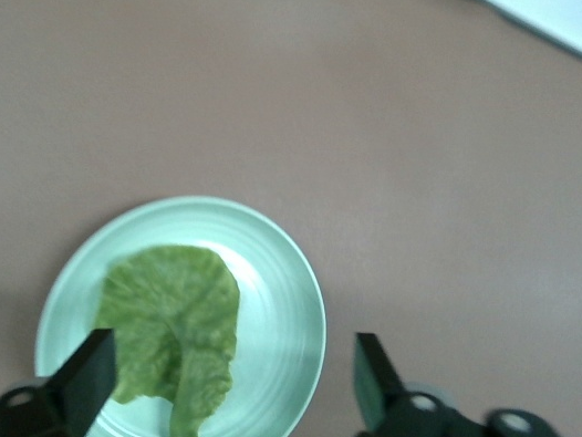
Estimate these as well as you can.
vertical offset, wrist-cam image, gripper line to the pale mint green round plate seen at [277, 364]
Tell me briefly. Offset is 3.2 inches down.
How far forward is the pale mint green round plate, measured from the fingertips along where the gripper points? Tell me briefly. Around 6.1 inches forward.
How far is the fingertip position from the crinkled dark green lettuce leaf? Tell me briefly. Approximately 5.8 inches.
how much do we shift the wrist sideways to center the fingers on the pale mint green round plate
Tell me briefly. Probably 0.8 inches to the right.
